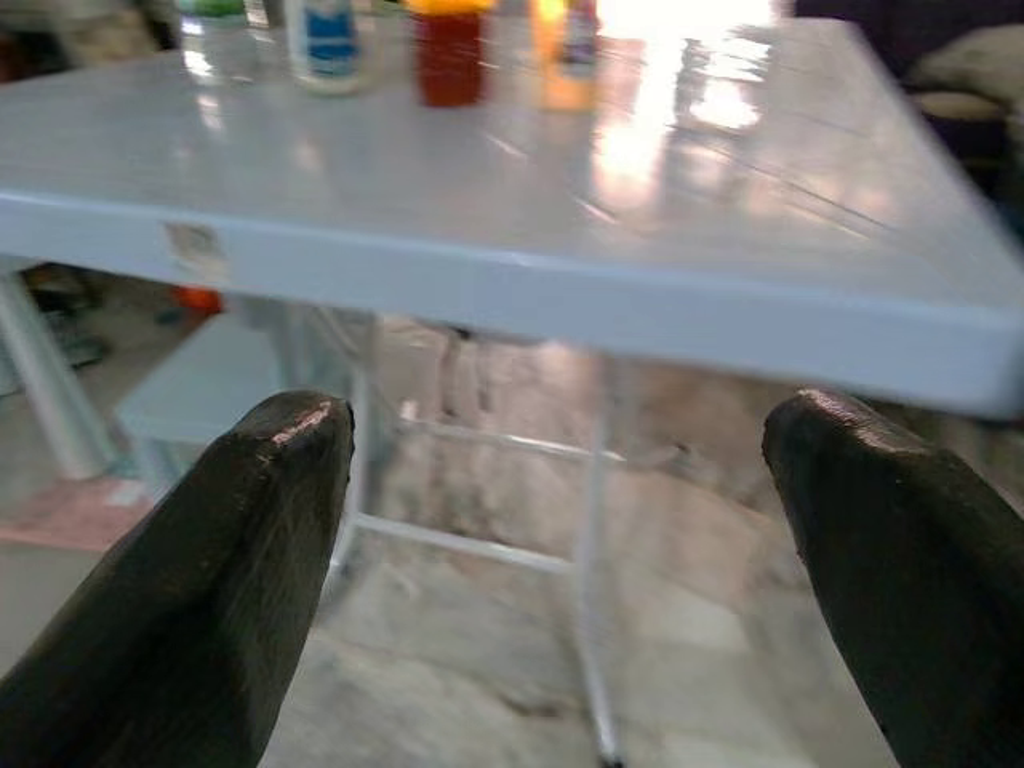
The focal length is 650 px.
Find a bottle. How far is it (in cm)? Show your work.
Pixel: (330, 37)
Endpoints: (288, 49), (358, 44)
Span in the image = √((358 − 288)² + (49 − 44)²) = 70 px
True span ≈ 5.9 cm
Distance = focal length × true span / span in the image = 650 × 5.9 / 70 = 54.8 cm
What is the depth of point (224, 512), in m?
0.06
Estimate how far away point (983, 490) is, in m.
0.07
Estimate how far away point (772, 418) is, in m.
0.10
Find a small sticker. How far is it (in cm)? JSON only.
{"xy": [194, 250], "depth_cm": 34.2}
